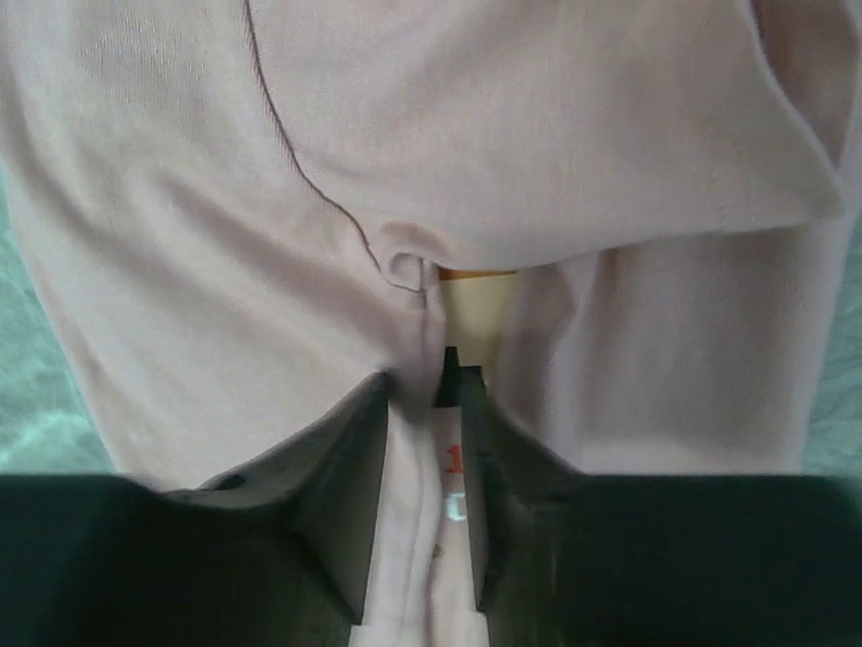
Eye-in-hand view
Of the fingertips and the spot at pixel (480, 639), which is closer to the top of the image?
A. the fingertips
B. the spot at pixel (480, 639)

A.

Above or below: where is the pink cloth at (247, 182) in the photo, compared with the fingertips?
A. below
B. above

B.

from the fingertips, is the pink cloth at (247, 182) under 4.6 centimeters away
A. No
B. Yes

A.

